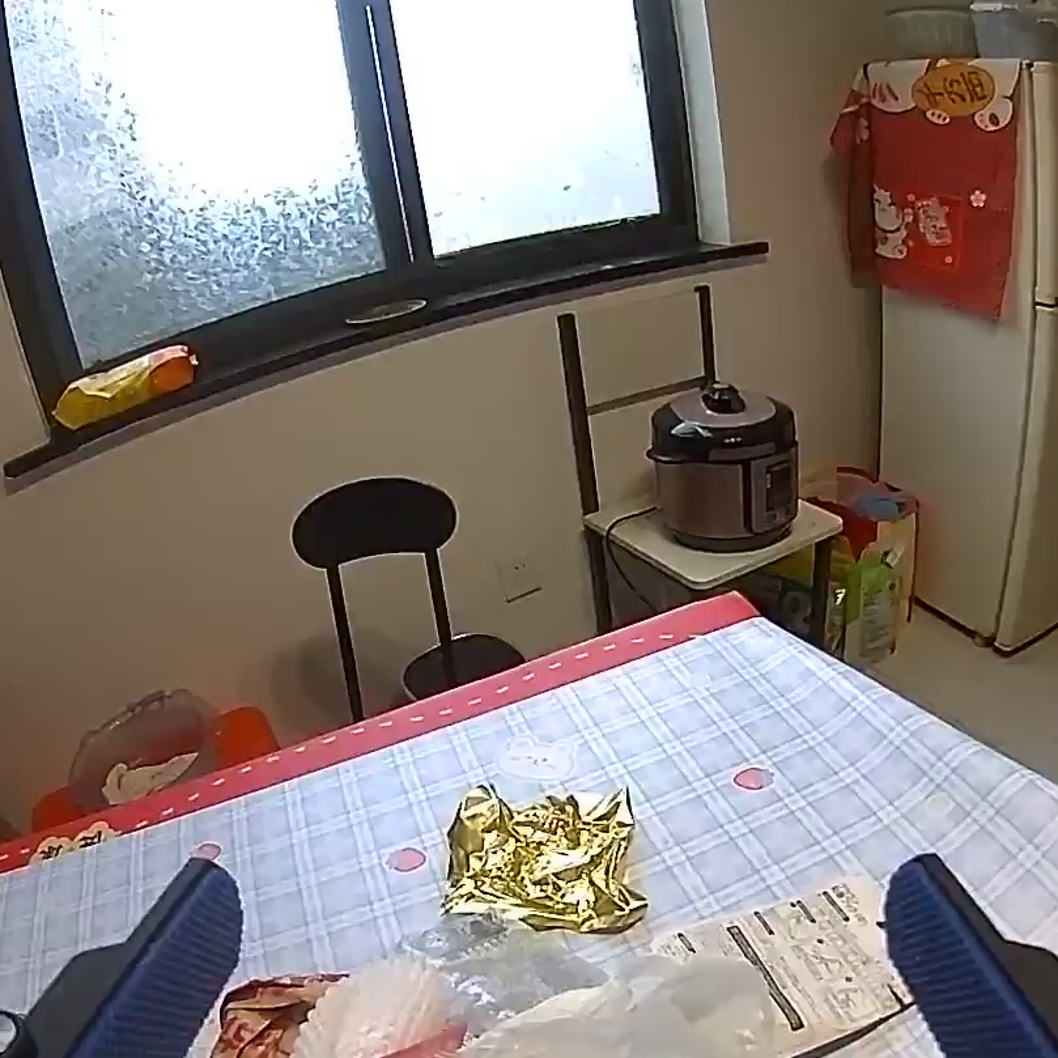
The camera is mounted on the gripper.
Q1. If an editor dragged the two together until they overlapped, respecting occlusion by depth, which of the gold foil wrapper or the rice cooker would stay fully visible?
A1. the gold foil wrapper

Q2. In a pixel editor, which arrow, left or right, would you hold to drag a marker placed on the rice cooker over to the gold foil wrapper?
A2. left

Q3. Where would you grab the rice cooker, its left or right side, to pull it out toward the nearest side edge of the image?
A3. right

